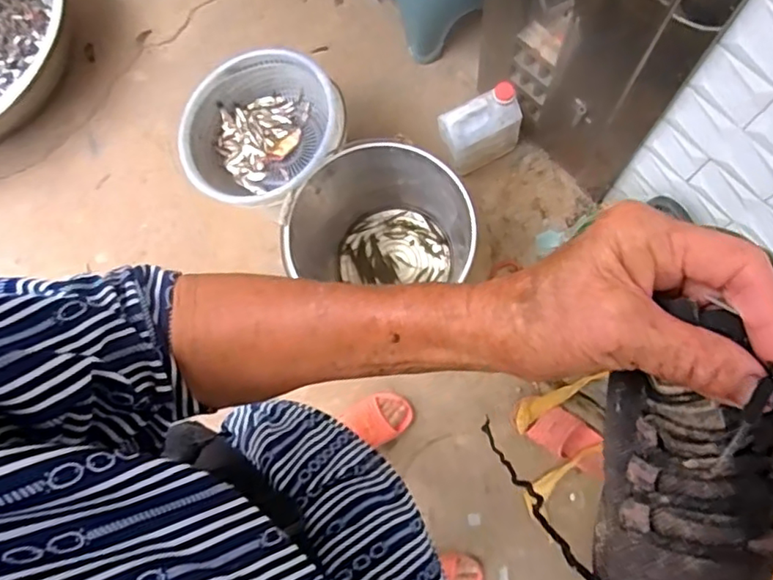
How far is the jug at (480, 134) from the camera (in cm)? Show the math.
Opposite edges: (446, 149), (520, 108)
Physical size ≈ 18.0 cm
Size in the image = √((520 − 446)² + (149 − 108)²) = 85 px
Focal length ≈ 580 px
Depth = focal length × physical size ÷ size in the image = 580 × 18.0 ÷ 85 = 122.8 cm
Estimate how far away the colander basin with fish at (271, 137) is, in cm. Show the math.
Opposite edges: (178, 128), (344, 127)
Physical size ≈ 32.1 cm
Size in the image = √((344 − 178)² + (128 − 127)²) = 166 px
Depth = focal length × physical size ÷ size in the image = 580 × 32.1 ÷ 166 = 112.2 cm
